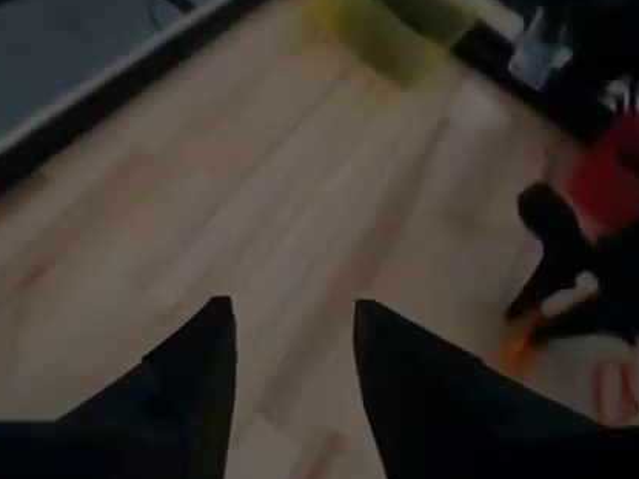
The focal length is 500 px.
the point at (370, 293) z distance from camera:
43.7 centimeters
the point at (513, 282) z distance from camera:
50.9 centimeters
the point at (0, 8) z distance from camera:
144.0 centimeters
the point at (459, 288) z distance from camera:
47.9 centimeters
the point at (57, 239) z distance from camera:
35.0 centimeters
